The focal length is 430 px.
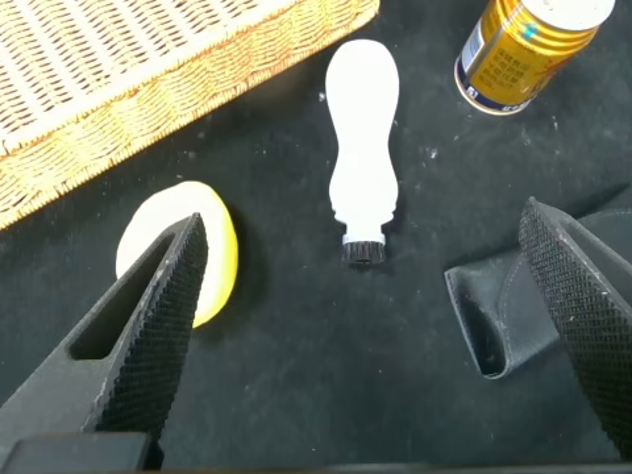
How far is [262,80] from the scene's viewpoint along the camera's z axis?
31.1 centimetres

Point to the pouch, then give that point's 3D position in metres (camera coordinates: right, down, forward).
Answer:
[535, 316], at (0.129, 0.047, 0.245)

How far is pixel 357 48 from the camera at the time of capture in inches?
11.29

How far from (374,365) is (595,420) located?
0.15m

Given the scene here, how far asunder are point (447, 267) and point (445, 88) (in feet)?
0.45

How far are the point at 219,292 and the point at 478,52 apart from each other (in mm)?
229

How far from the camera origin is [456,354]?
27.3 centimetres

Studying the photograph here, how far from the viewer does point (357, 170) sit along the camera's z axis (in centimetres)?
26.8

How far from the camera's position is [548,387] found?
10.63 inches

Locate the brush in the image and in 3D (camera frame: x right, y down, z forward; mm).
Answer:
(361,119), at (30, -77, 278)

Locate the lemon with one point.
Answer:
[212,250]

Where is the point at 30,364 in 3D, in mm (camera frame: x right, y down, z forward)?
(-172, 77, 261)

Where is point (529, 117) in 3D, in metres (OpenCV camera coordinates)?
(0.163, -0.091, 0.317)

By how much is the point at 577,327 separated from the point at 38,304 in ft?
0.96

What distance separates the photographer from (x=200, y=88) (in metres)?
0.28

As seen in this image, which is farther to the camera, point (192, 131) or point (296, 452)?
point (192, 131)

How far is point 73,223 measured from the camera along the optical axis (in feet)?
0.93

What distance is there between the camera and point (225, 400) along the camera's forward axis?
260mm

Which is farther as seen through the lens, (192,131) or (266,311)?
(192,131)
